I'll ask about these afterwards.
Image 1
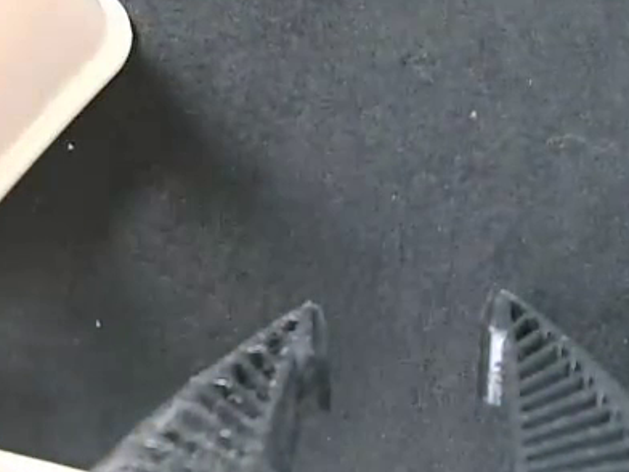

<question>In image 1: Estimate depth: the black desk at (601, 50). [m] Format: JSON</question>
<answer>{"value_m": 0.209}</answer>
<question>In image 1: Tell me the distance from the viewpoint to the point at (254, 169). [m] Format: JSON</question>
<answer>{"value_m": 0.213}</answer>
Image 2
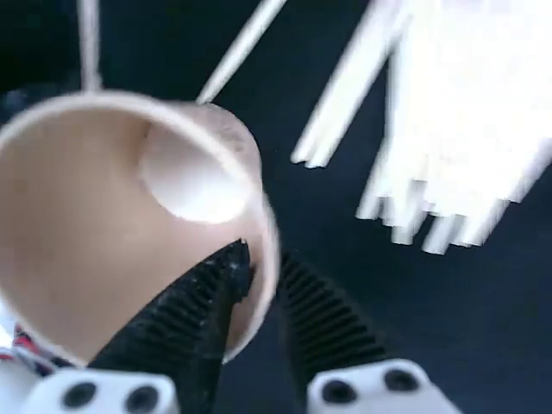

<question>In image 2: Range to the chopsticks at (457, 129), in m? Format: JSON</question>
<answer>{"value_m": 0.186}</answer>
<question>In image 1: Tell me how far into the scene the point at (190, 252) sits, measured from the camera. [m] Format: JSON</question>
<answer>{"value_m": 0.210}</answer>
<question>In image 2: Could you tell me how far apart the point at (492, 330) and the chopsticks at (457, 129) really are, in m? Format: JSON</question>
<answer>{"value_m": 0.139}</answer>
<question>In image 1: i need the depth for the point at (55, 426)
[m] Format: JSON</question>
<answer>{"value_m": 0.203}</answer>
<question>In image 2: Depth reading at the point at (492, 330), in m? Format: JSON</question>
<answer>{"value_m": 0.246}</answer>
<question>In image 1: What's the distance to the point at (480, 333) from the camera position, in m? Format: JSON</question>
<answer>{"value_m": 0.194}</answer>
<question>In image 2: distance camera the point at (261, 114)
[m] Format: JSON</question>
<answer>{"value_m": 0.184}</answer>
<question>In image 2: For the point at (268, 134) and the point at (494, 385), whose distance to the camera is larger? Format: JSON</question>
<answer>{"value": "point at (494, 385)"}</answer>
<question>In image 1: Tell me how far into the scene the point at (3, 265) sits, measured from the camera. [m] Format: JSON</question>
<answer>{"value_m": 0.216}</answer>
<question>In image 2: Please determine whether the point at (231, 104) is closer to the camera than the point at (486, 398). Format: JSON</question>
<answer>{"value": true}</answer>
